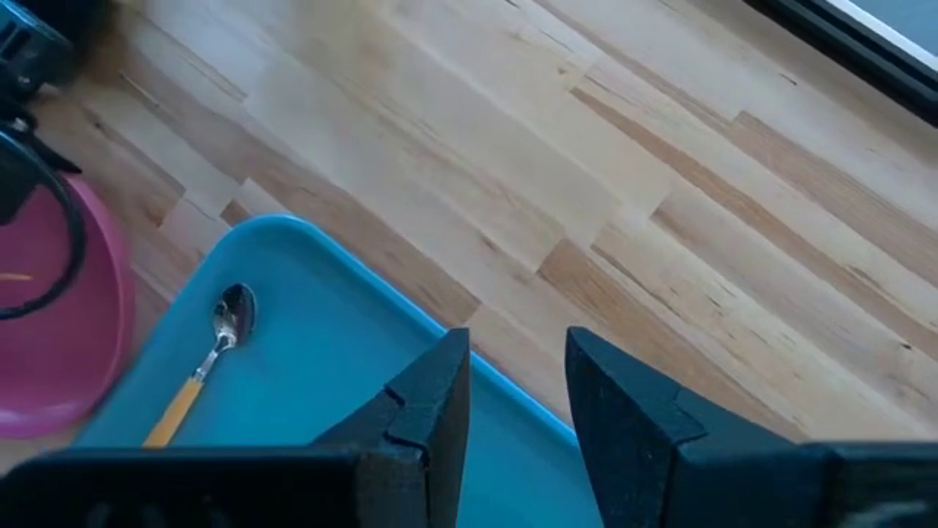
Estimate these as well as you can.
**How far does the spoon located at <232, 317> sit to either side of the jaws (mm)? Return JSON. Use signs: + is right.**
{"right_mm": -215}

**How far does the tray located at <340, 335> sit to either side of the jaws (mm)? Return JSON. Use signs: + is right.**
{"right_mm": -127}

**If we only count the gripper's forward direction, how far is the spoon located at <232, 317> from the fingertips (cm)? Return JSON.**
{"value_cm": 26}

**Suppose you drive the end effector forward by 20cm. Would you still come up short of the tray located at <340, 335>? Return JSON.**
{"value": true}

